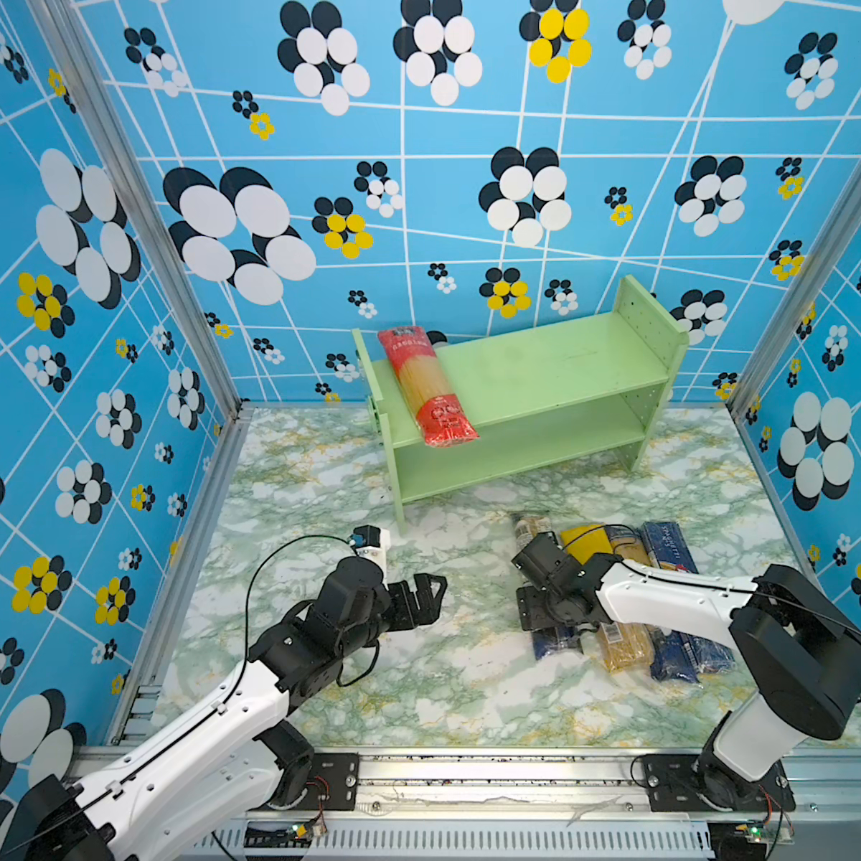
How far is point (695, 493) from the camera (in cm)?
107.0
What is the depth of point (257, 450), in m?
1.150
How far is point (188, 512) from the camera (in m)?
1.095
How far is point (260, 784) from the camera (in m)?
0.610
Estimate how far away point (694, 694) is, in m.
0.828
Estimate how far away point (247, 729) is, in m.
0.517
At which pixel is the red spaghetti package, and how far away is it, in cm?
(443, 419), 76.4 cm
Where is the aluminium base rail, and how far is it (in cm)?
(326, 806), 73.0 cm
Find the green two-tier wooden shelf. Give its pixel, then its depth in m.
(575, 390), 0.873 m
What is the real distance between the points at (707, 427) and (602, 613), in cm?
71.3
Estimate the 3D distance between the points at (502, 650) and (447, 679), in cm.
10.4
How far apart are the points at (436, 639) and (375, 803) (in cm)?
24.6
